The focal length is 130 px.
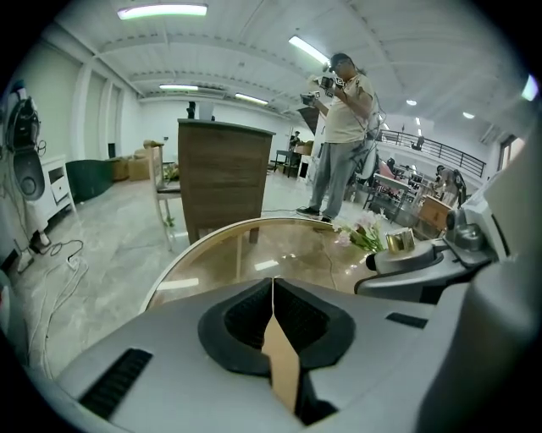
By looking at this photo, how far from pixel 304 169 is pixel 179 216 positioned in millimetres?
3292

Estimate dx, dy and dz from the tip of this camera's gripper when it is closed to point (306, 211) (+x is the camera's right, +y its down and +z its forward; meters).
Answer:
(0.427, -0.105, 1.425)

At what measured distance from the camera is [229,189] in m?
0.653

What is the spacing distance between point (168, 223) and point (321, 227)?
115.0cm

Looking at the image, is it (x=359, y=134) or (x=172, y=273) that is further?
(x=359, y=134)

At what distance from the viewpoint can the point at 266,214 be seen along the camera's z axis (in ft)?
4.672

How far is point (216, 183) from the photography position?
0.598 meters

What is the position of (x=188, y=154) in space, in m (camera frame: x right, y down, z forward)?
(-0.360, -0.269, 0.466)

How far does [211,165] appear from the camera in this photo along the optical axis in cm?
54.4

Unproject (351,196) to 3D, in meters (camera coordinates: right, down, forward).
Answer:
(1.845, -0.448, 2.641)

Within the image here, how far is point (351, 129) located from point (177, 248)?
1.576 metres

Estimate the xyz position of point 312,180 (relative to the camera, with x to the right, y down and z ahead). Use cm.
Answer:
(115.6, -101.7, 348.4)

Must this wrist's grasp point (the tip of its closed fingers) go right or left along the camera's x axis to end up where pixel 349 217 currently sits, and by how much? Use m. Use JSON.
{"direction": "right", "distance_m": 1.169}

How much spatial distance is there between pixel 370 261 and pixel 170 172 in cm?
106.8

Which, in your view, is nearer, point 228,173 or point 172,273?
point 172,273

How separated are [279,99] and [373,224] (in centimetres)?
517.2

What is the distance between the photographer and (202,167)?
1.734ft

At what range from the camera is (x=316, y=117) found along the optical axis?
3.868 meters

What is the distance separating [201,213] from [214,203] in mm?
87

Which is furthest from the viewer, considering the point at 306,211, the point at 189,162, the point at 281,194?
the point at 281,194

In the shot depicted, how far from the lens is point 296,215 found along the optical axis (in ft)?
5.055

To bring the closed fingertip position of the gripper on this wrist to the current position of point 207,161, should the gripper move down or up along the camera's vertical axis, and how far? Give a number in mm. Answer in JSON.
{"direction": "up", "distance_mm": 303}

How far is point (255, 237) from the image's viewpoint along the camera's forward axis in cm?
35.2

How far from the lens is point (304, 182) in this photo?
11.503 feet

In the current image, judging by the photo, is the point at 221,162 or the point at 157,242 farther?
the point at 157,242

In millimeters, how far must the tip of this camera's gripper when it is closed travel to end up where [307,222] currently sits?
319

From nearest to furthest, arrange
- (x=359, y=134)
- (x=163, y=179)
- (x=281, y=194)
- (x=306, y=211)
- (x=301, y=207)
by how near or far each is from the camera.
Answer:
(x=163, y=179), (x=359, y=134), (x=306, y=211), (x=301, y=207), (x=281, y=194)
